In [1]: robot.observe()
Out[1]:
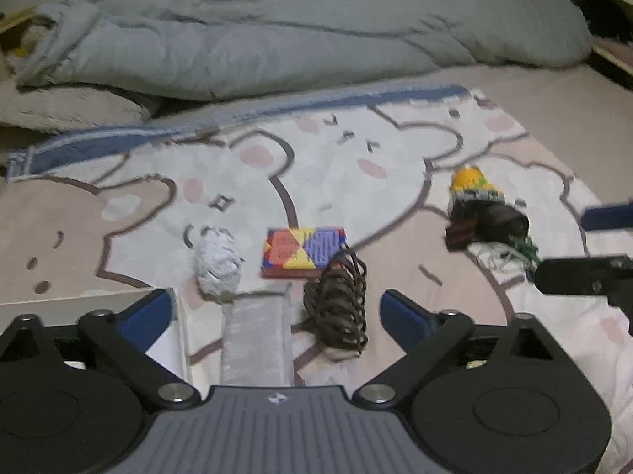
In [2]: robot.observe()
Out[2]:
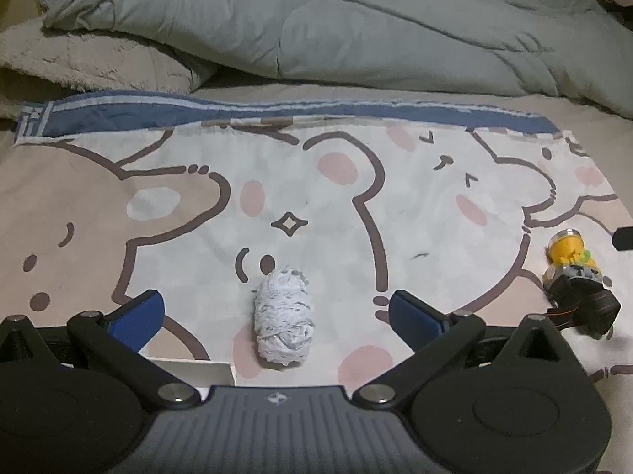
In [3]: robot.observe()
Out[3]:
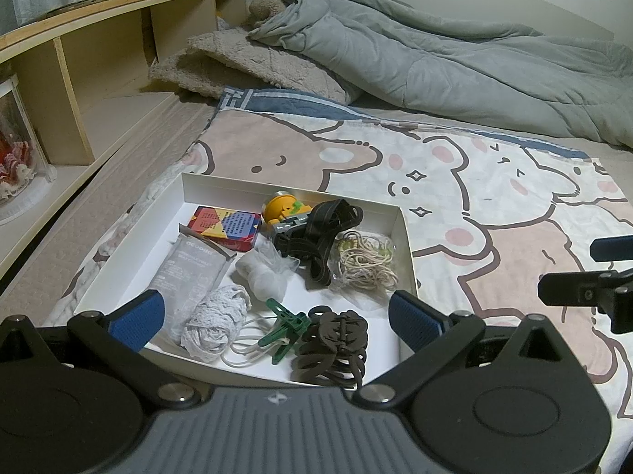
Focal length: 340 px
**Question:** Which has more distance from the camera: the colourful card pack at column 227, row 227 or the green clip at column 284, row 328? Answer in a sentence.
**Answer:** The colourful card pack is the farther one.

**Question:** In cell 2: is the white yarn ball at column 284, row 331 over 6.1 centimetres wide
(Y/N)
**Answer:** N.

